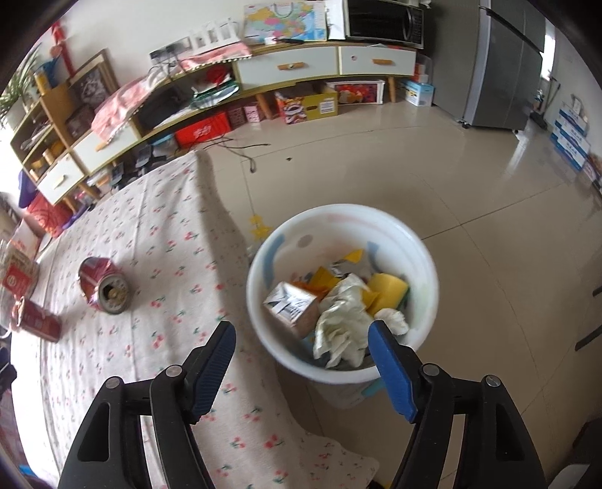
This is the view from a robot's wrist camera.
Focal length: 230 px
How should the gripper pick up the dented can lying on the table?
Gently, across its sides.
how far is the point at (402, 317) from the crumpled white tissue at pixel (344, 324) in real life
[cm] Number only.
6.8
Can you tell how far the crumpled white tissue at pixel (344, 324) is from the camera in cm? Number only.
20.7
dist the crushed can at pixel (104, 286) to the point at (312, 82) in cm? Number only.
137.1
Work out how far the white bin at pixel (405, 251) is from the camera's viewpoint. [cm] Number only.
24.1
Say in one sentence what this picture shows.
A two-fingered gripper is held over the edge of a cloth-covered table, with a white bin of trash on the tiled floor beside it.
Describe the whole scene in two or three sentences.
A table with a flowered cloth fills the left side, with a dented can and some other items on it, and a round bin holding wrappers and crumpled paper stands next to it. Behind them is a shiny tiled floor, with a long low cabinet along the wall and boxes underneath. A microwave sits at the end of the cabinet near a grey fridge.
